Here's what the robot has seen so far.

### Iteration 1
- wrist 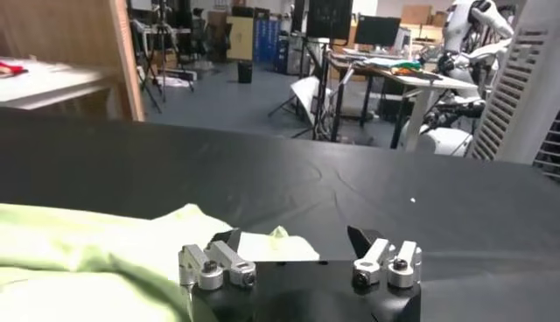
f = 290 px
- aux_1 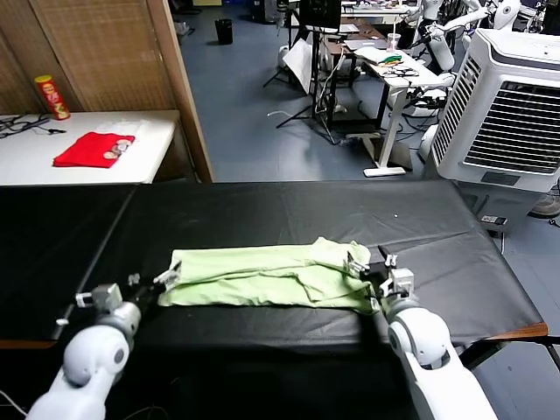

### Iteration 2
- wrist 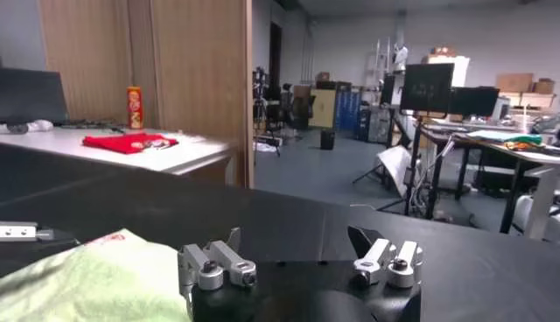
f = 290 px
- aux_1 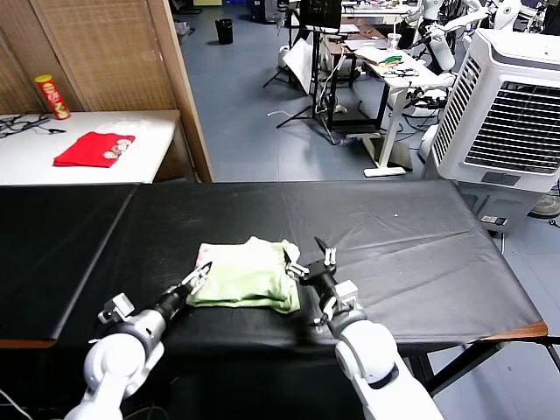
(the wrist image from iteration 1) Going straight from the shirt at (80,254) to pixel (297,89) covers 3.0 m.
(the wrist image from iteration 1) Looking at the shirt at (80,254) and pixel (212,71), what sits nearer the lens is the shirt at (80,254).
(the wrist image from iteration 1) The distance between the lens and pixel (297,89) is 3.1 m.
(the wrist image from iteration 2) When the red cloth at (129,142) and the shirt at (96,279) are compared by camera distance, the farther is the red cloth.
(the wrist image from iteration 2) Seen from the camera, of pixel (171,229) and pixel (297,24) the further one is pixel (297,24).
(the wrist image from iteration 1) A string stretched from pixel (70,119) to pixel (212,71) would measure 5.7 m.
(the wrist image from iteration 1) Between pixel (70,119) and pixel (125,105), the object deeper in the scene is pixel (125,105).
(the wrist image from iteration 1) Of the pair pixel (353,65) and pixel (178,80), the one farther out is pixel (178,80).
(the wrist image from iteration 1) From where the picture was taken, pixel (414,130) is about 1.5 m away.
